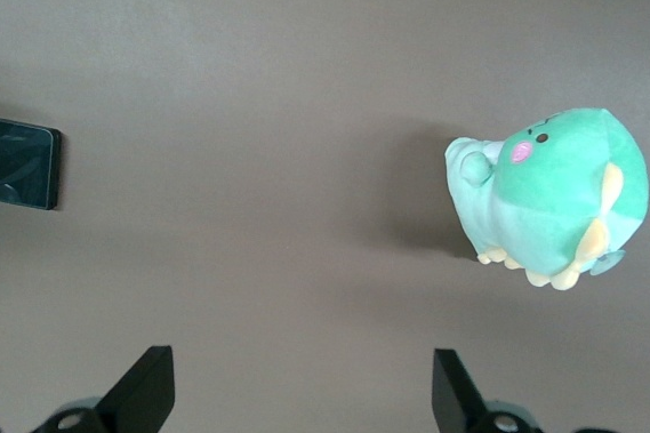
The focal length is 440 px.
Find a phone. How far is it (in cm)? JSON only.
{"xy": [18, 162], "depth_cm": 44.4}
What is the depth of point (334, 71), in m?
0.449
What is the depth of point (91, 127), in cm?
45.5
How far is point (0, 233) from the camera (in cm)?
47.2
